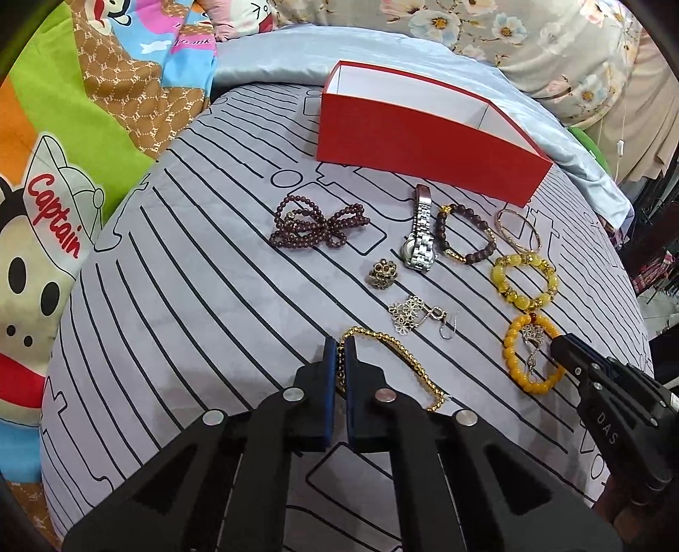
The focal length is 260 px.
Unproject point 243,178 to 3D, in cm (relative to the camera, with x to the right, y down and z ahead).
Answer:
(-7.8, -7.9, 19.2)

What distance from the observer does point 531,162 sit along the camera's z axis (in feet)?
0.59

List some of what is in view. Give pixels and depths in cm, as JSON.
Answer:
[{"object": "red box", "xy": [424, 140], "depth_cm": 18.8}]

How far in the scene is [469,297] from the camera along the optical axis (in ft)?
0.53

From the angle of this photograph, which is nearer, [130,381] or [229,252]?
[130,381]

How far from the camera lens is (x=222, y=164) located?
20.1 centimetres

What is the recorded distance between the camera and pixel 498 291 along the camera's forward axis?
0.550ft

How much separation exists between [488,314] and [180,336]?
0.19 m

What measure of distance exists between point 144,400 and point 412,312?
0.16 metres

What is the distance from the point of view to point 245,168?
20.0 cm

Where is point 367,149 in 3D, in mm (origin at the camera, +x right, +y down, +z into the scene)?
(24, -107, 203)

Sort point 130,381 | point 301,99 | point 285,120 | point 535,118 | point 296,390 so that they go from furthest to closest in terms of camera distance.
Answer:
point 535,118 > point 301,99 > point 285,120 > point 130,381 > point 296,390

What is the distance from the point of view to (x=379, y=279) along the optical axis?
0.15m

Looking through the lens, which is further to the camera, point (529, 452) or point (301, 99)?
point (301, 99)

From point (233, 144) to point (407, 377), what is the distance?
9.79 inches

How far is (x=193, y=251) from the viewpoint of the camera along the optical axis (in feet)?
0.49

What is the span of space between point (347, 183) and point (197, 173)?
13.2 centimetres

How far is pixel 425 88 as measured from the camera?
0.28m
